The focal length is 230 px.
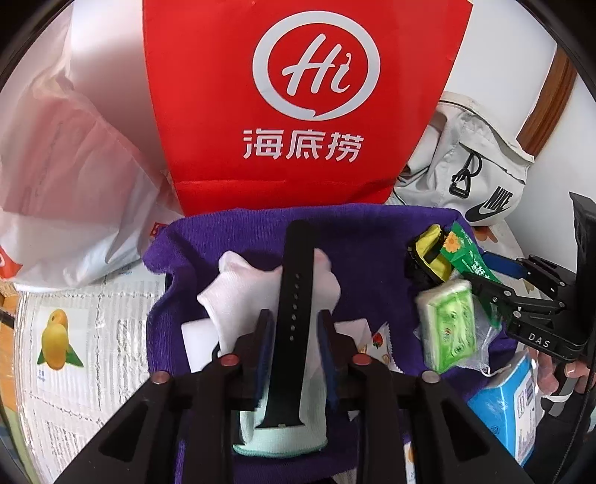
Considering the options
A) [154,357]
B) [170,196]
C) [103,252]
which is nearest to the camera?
[154,357]

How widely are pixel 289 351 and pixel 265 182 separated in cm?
14.0

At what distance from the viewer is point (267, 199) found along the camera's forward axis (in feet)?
0.67

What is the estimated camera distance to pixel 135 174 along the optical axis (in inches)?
5.87

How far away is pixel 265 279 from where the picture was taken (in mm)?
132

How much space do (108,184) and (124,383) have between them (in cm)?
15.8

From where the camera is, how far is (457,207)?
0.24 meters

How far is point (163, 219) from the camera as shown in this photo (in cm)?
19.9

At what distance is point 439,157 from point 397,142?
9.6 cm

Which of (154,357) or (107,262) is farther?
(107,262)

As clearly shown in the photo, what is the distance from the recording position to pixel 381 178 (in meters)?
0.20

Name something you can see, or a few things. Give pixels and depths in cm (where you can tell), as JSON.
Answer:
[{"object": "grey Nike bag", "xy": [480, 164], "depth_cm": 19.4}, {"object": "blue box", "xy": [510, 402]}, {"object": "white sock", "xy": [241, 287], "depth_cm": 12.3}, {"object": "black watch strap", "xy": [295, 282], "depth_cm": 13.4}, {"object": "red paper bag", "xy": [298, 101], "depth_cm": 12.8}, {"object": "white plastic bag", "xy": [66, 186]}]

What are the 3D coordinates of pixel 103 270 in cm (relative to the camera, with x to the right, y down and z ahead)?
(-16.6, 1.1, 14.8)

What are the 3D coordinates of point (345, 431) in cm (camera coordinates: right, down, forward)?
(3.9, 13.2, 13.5)

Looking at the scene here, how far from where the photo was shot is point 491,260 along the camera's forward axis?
0.18 meters

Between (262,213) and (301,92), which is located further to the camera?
(262,213)

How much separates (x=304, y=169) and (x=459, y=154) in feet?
0.66

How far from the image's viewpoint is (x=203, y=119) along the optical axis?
129 millimetres
